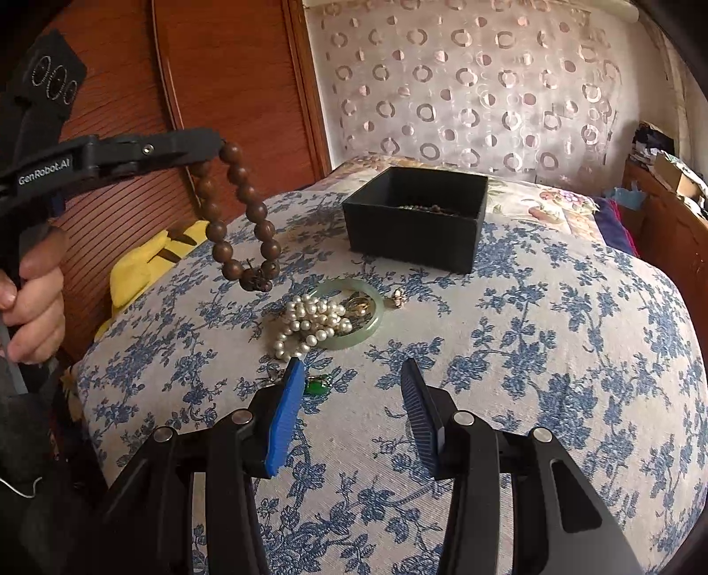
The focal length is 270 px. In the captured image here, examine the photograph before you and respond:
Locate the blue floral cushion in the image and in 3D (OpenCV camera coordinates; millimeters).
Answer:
(531, 354), at (127, 40, 161)

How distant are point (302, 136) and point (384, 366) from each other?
1.335 metres

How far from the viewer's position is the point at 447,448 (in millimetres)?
67

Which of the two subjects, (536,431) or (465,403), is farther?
(465,403)

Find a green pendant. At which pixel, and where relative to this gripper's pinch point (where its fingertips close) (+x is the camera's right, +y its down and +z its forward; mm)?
(319, 386), offset (-22, 19, 37)

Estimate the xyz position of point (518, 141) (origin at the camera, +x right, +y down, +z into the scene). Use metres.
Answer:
(1.178, -1.113, 1.428)

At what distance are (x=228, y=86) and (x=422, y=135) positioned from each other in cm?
151.1

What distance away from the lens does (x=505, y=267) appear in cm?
23.2

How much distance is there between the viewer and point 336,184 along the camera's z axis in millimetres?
1103

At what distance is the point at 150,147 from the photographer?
0.085m

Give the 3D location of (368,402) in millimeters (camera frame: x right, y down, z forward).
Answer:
(10, 64, 160)

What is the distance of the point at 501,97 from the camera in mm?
1271

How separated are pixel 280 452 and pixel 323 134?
2.474m

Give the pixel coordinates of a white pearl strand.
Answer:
(309,322)

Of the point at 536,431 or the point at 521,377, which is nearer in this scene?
the point at 536,431

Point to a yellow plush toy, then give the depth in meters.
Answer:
[146,265], 0.505 meters

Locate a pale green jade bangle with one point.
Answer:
[371, 327]

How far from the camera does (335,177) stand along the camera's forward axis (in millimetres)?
1201

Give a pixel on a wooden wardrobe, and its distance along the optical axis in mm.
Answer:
(221, 89), 700 mm

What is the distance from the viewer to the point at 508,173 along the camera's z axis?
1633 mm

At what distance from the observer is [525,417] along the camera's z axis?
130 mm

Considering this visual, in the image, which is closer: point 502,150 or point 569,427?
point 569,427

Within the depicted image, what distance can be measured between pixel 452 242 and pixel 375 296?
0.079 meters
